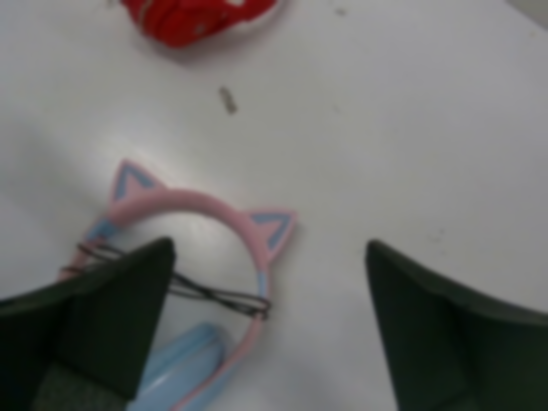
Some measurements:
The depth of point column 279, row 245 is 0.292 m.
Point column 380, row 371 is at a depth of 0.314 m.
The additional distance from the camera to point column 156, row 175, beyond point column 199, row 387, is 0.091 m.
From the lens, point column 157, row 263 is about 0.131 m away.
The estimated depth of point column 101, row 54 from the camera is 0.347 m.
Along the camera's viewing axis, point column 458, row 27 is 0.387 m out.
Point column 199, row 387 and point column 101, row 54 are 0.333 m apart.
